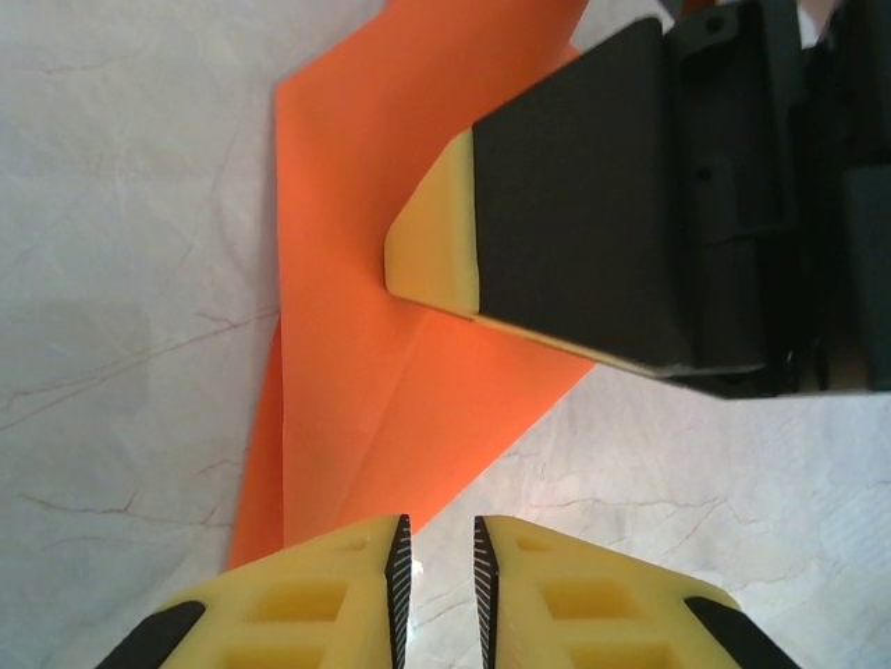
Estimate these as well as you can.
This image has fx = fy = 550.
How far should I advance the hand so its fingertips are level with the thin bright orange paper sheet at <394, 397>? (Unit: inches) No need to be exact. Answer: 2 in
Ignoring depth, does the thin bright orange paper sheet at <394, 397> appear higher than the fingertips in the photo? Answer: yes
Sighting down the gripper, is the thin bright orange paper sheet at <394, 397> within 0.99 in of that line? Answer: yes
